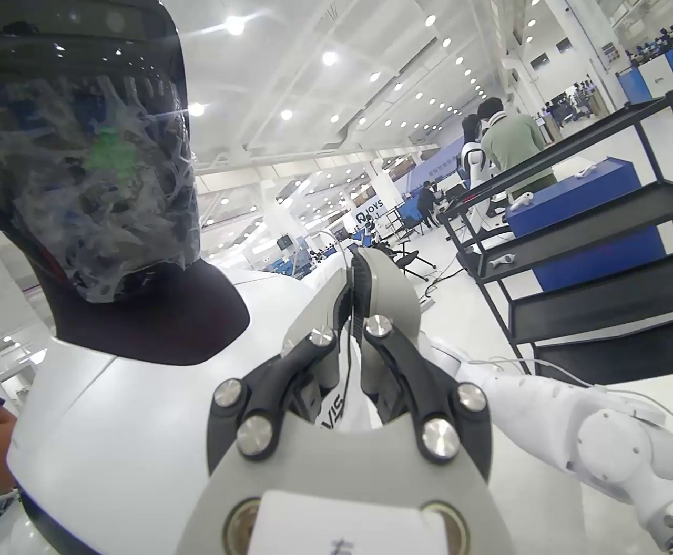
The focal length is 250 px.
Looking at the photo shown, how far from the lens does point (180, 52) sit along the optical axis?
0.608 feet

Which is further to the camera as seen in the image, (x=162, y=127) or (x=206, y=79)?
(x=206, y=79)

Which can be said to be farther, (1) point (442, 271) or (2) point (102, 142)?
(1) point (442, 271)

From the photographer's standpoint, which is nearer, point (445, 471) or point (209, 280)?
point (445, 471)

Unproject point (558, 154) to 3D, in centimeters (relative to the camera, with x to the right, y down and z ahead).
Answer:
(76.1, -40.5, 89.4)

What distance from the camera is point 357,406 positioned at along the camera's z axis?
253 mm

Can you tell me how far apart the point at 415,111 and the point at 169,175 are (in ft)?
22.13

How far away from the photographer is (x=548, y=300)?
1.28 m

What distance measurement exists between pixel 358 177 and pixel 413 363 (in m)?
6.40

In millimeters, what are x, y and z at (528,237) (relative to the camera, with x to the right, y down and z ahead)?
(933, -147, 1298)

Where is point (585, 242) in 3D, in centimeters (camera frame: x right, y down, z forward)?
(90.4, -9.1, 94.2)

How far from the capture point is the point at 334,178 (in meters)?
5.84

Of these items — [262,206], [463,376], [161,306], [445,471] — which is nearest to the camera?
[445,471]

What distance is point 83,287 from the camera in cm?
16.3

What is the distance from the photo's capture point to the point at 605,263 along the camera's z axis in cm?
121.0

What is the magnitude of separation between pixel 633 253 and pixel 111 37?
1.82 metres

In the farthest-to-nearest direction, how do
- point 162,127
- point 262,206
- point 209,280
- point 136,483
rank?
1. point 262,206
2. point 209,280
3. point 162,127
4. point 136,483

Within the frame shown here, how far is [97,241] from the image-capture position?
0.513 ft

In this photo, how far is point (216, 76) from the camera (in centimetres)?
299.0

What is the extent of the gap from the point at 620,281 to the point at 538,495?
3.986 ft

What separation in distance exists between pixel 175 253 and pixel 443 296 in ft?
9.90

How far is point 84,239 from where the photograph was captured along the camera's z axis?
151 millimetres

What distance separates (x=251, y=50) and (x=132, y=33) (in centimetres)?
389.2
